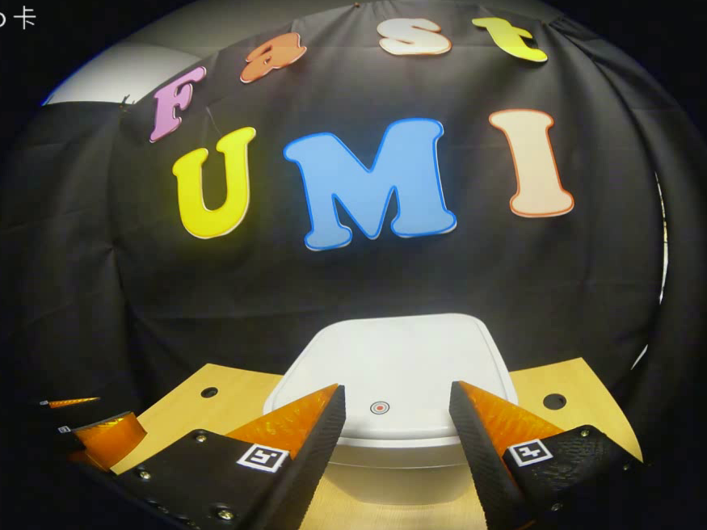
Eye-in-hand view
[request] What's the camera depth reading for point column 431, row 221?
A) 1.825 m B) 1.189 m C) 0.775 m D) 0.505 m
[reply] D) 0.505 m
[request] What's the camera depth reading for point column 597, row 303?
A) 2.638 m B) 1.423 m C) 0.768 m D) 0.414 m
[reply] D) 0.414 m
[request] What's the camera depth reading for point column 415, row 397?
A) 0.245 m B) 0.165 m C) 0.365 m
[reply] B) 0.165 m
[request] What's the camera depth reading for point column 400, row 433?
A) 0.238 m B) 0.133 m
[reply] B) 0.133 m
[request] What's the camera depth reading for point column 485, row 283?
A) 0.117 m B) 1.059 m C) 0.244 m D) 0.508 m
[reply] D) 0.508 m
